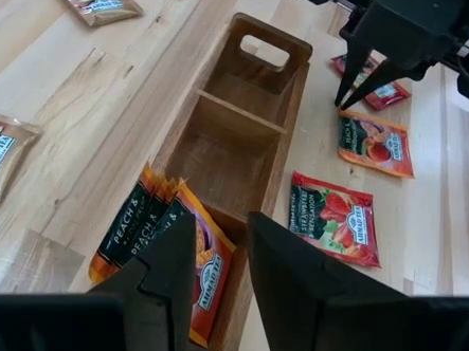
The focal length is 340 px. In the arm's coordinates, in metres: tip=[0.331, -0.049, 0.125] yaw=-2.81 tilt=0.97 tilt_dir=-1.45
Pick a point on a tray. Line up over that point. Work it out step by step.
Tray: pixel (222, 159)
Going straight down, the gripper lands at: (151, 310)
Offset right in the image ≈ 0.046 m
Offset up in the image ≈ 0.111 m
Image right, in the arm's axes = (cos(yaw), sin(yaw)) = (cos(-2.81), sin(-2.81)) = (-0.946, -0.326)
Image up, in the arm's axes = (-sin(yaw), cos(yaw)) = (0.326, -0.946)
Move = offset right · image right + offset up · image up = 0.046 · (-0.946, -0.326) + 0.111 · (0.326, -0.946) = (-0.007, -0.120) m
New position = tip + move = (0.331, -0.049) + (-0.007, -0.120) = (0.324, -0.169) m
Length of the move = √((-0.007)² + (-0.120)²) = 0.120 m
Already lined up (within 0.02 m)? 0.120 ≥ 0.02, so no
